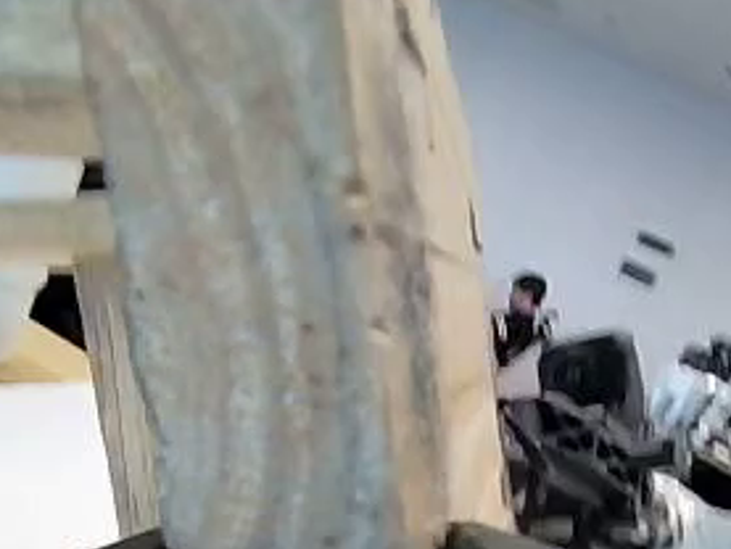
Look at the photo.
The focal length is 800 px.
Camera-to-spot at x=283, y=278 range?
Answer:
8.6 cm
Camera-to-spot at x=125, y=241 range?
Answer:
8.8 cm
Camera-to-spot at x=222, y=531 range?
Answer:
8.2 cm
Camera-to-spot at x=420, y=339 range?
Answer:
9.4 cm
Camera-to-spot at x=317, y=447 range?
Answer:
8.3 cm
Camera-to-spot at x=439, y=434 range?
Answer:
9.6 cm
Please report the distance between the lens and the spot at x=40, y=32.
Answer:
9.3 cm
